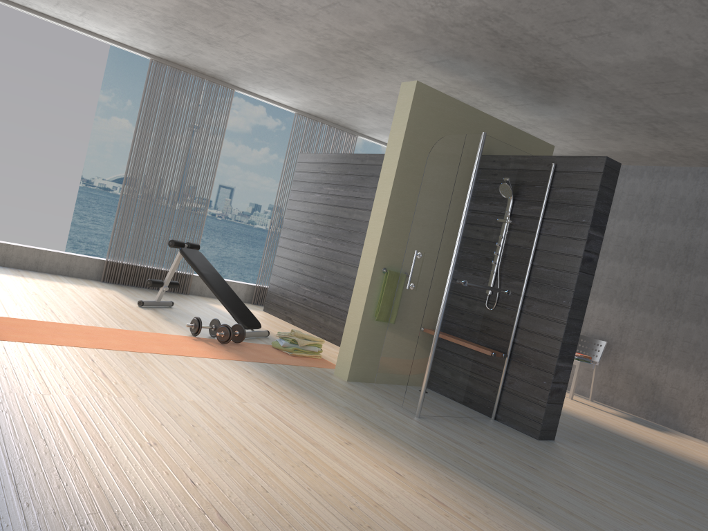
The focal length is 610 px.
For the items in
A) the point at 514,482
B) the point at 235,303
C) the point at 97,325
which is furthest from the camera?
the point at 235,303

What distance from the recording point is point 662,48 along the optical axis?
3.93m

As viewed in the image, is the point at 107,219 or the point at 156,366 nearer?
the point at 156,366

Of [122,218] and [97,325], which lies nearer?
[97,325]

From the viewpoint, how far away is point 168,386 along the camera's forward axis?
373cm

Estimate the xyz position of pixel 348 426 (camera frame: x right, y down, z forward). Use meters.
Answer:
(-0.03, 0.99, 3.77)

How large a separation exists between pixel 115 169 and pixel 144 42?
31.6m

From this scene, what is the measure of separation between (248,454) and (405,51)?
3578mm

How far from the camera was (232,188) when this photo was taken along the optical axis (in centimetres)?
3666

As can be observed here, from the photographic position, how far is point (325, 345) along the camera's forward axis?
6559mm

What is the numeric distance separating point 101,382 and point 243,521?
1654 mm

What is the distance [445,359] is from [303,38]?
3.04m

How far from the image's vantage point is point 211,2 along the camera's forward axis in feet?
16.4

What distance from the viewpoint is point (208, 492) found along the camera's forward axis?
7.93 ft

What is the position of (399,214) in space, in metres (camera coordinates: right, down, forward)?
(0.37, -0.42, 5.07)

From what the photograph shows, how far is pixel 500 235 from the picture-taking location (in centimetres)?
456

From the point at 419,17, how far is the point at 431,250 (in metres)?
1.66

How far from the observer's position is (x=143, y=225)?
24.8ft

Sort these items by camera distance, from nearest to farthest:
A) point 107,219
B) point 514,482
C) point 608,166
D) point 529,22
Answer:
1. point 514,482
2. point 529,22
3. point 608,166
4. point 107,219

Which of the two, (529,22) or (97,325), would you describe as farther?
(97,325)

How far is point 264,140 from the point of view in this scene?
36710mm

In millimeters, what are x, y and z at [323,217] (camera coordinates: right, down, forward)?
(-369, -577, 7359)

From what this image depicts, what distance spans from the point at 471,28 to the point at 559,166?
4.18ft
